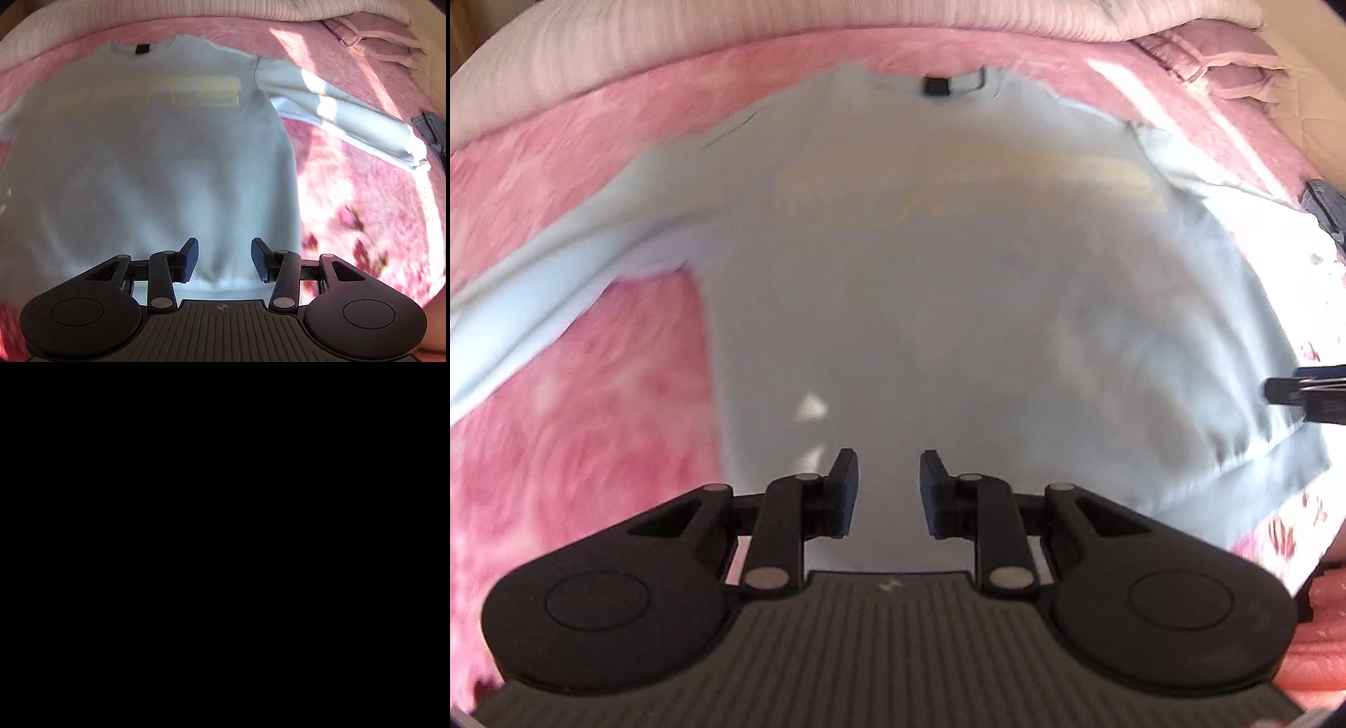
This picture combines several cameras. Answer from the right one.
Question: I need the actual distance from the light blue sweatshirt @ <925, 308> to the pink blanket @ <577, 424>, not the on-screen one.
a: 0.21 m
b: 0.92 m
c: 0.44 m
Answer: a

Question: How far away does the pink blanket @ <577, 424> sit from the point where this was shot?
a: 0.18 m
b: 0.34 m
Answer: a

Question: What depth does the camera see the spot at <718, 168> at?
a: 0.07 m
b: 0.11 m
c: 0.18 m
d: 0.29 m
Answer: d

